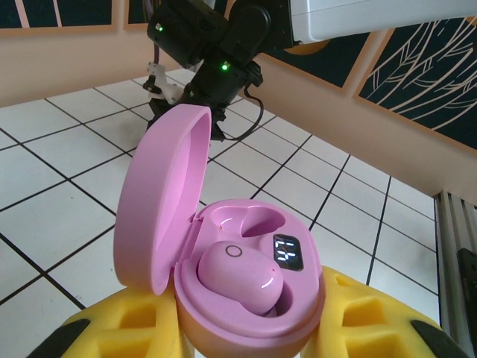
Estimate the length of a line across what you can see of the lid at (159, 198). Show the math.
Actual span: about 4.6 cm
Edges: (135, 285), (185, 105)
Span in the image = sqrt((185 - 135)^2 + (285 - 105)^2) = 187 px
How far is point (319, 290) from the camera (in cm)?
7.5
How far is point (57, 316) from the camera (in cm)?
26.3
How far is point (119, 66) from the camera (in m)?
0.640
